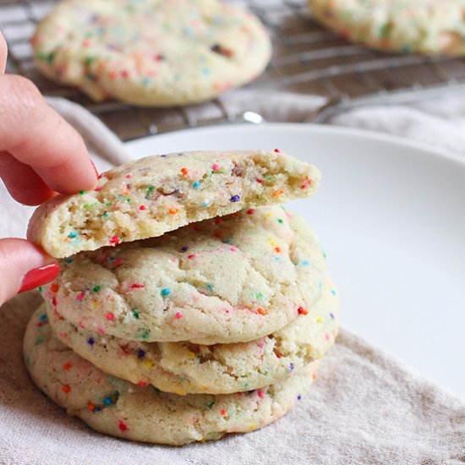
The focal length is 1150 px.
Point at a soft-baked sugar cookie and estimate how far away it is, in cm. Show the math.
Location: (148, 402)
Endpoints: (31, 376), (282, 414)
Apparent size = √((282 - 31)² + (414 - 376)²) = 254 px
Physical size ≈ 6.4 cm
Distance from the camera = focal length · physical size / apparent size = 1150 · 6.4 / 254 = 29.0 cm
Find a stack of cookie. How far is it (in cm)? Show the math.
Location: (182, 298)
Endpoints: (45, 391), (319, 178)
Apparent size = √((319 - 45)² + (391 - 178)²) = 347 px
Physical size ≈ 8.6 cm
Distance from the camera = focal length · physical size / apparent size = 1150 · 8.6 / 347 = 28.5 cm
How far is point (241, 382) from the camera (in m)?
0.28
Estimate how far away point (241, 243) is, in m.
0.29
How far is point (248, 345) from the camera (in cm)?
28.4
